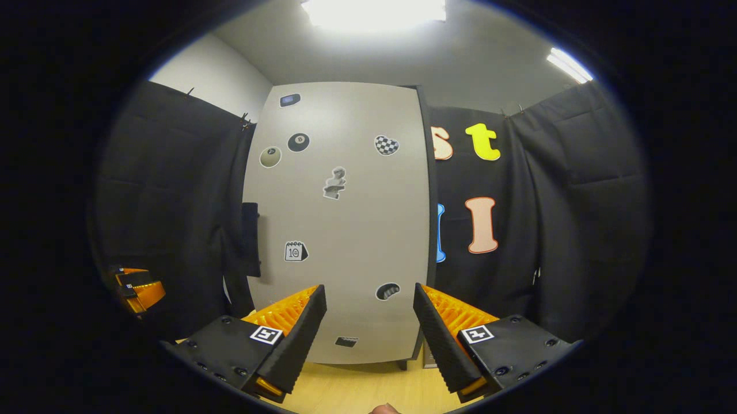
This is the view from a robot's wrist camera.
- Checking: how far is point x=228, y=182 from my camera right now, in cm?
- The depth is 81.5 cm.
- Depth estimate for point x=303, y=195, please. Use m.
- 0.318 m from the camera.
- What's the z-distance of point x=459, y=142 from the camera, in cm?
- About 84.6 cm from the camera.
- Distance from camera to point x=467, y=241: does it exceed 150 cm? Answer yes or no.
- no
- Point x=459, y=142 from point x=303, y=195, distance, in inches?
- approx 35.2 in
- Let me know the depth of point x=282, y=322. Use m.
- 0.076 m, roughly.
